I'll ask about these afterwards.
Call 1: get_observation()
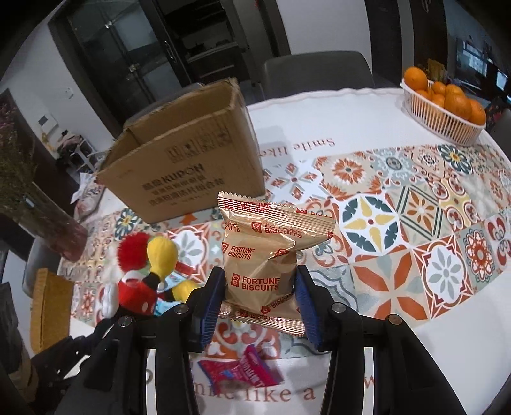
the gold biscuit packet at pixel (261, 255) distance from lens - 9.8 cm
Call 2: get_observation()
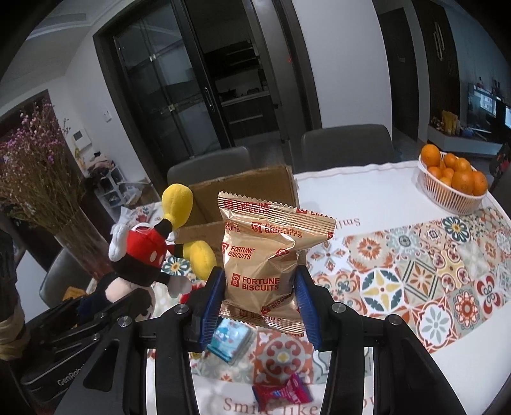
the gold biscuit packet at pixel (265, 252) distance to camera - 9.9 cm
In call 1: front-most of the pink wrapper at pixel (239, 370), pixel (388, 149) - the pink wrapper at pixel (239, 370)
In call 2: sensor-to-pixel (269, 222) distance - 10.3 cm
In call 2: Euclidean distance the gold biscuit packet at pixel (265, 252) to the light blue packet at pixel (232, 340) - 24.9 cm
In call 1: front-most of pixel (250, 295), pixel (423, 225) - pixel (250, 295)
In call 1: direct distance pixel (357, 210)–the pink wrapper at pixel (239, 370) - 24.0 cm
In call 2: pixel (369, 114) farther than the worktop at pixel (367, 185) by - 60.9 cm
